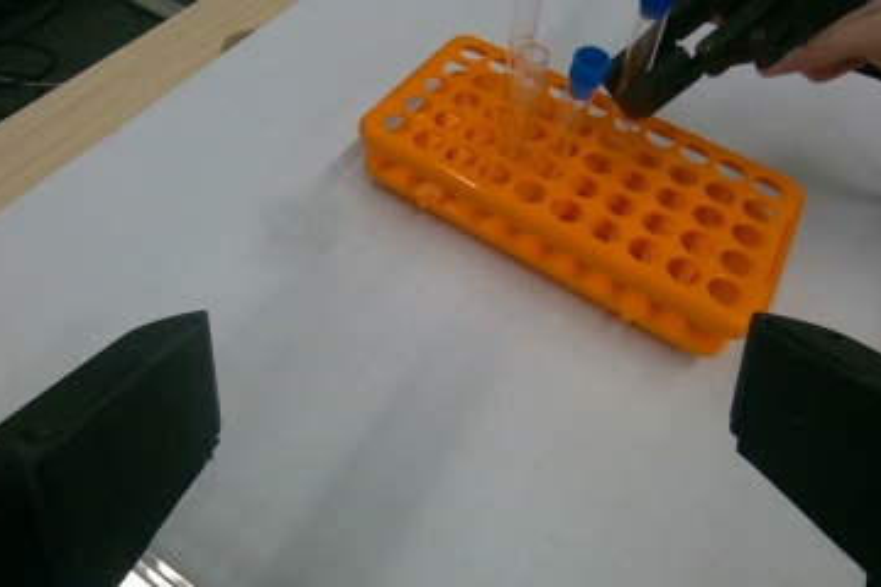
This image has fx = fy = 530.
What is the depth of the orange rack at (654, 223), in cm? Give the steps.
True span ≈ 23.9 cm
Edges: (392, 92), (775, 284)
Span in pixels = √((775 − 392)² + (284 − 92)²) = 428 px
Depth = focal length × true span ÷ span in pixels = 530 × 23.9 ÷ 428 = 29.6 cm
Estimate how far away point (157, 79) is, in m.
0.424
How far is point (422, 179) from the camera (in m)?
0.323
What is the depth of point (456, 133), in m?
0.313
